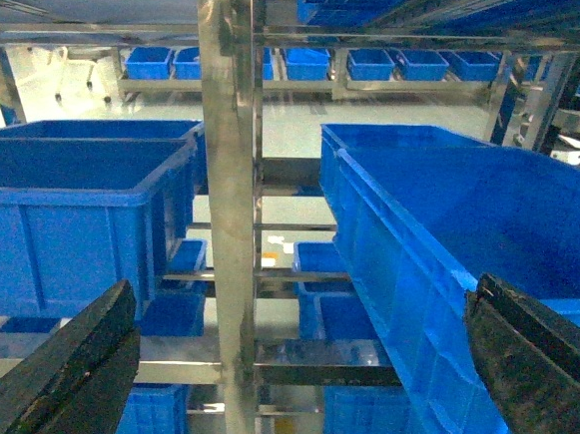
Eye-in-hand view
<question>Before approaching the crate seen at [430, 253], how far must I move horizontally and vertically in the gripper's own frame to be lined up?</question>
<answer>Move the gripper 13 cm right and 14 cm down.</answer>
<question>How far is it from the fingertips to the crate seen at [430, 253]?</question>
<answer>That's about 27 cm.</answer>
